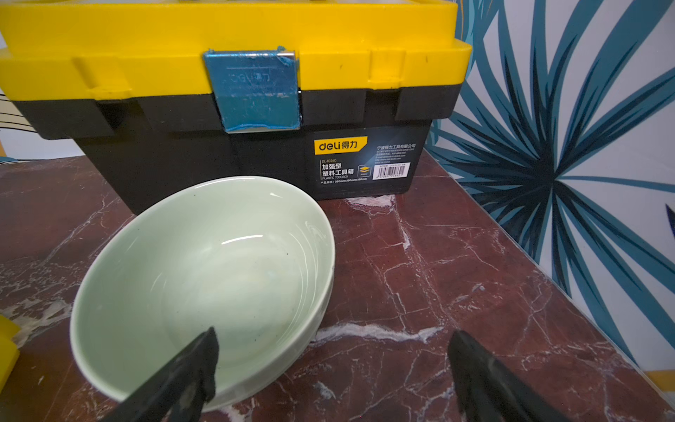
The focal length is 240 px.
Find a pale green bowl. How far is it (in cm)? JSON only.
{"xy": [223, 258], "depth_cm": 21.9}
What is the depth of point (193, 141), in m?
0.212
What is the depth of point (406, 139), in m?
0.246
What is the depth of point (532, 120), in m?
0.273
